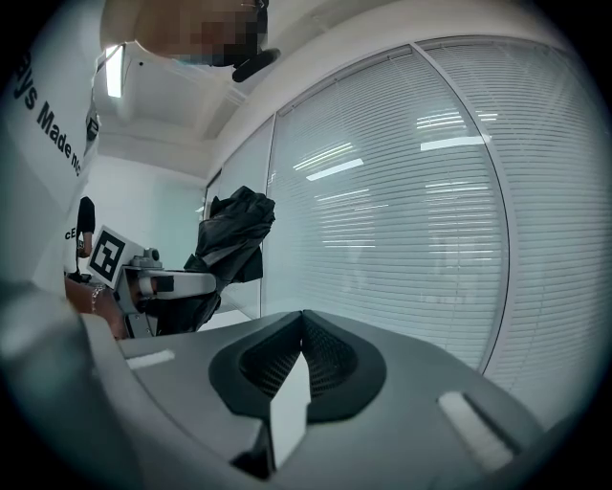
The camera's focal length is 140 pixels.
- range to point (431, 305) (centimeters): 36.0
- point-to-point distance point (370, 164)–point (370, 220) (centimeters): 24.0
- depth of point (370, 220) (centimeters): 51.5
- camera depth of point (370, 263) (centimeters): 50.4
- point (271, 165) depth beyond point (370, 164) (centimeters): 43.5
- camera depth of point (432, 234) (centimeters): 38.0
